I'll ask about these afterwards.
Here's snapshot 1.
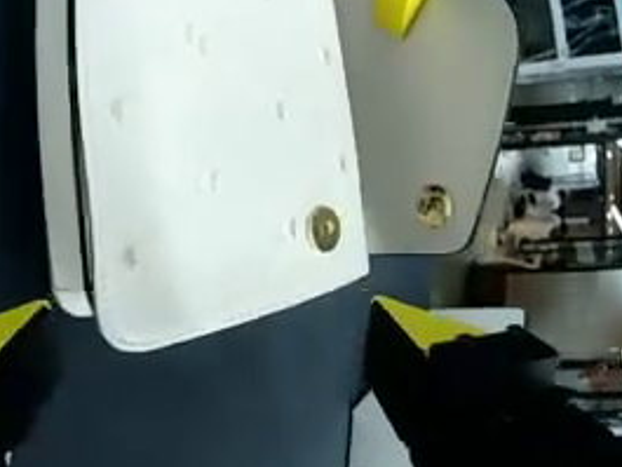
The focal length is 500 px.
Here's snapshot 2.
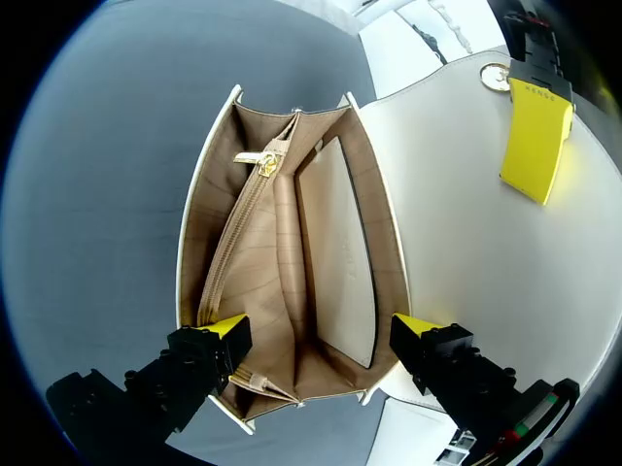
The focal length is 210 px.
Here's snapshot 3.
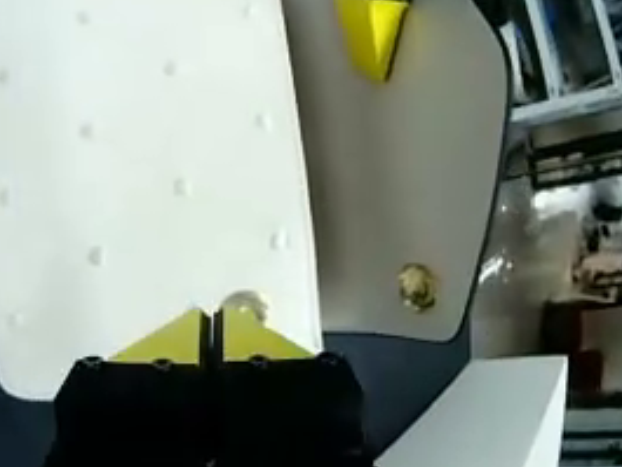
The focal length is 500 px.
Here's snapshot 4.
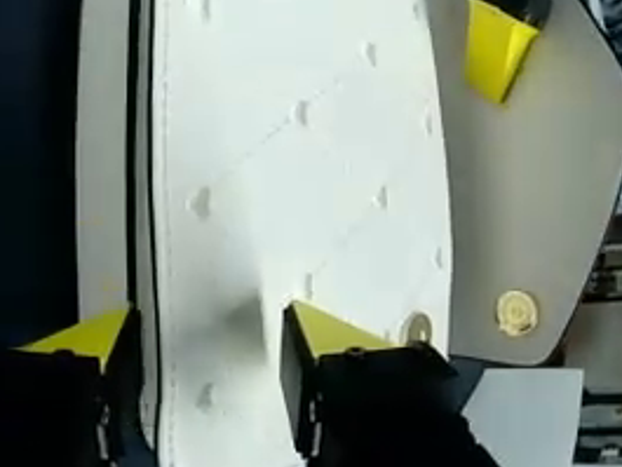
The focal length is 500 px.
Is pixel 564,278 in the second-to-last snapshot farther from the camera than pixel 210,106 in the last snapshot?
yep
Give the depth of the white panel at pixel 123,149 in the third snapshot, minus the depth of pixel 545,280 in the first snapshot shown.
-3.69 m
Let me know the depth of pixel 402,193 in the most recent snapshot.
around 0.17 m
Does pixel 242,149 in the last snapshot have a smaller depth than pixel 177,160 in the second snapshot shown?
yep
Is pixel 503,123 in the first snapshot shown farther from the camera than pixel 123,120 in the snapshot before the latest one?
yep
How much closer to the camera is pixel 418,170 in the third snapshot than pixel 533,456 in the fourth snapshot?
0.24 m
